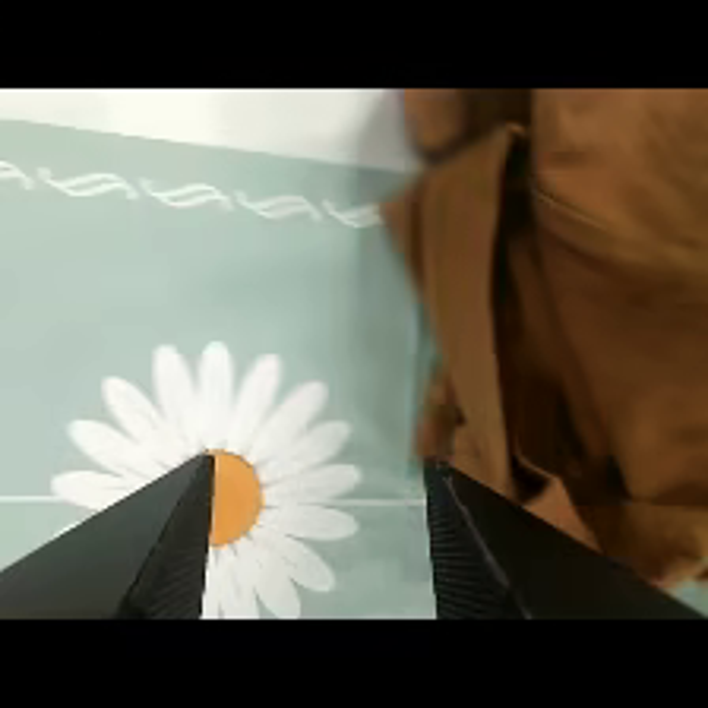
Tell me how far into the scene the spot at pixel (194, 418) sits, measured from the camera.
The camera is separated from the spot at pixel (194, 418) by 285 mm.
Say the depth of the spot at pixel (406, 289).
The spot at pixel (406, 289) sits 308 mm from the camera.
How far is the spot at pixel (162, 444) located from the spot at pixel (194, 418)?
A straight line from the spot at pixel (162, 444) to the spot at pixel (194, 418) would be 15 mm long.
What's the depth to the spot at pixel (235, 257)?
Seen from the camera, the spot at pixel (235, 257) lies at a depth of 285 mm.
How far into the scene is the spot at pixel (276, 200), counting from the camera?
The z-distance from the camera to the spot at pixel (276, 200) is 288 mm.
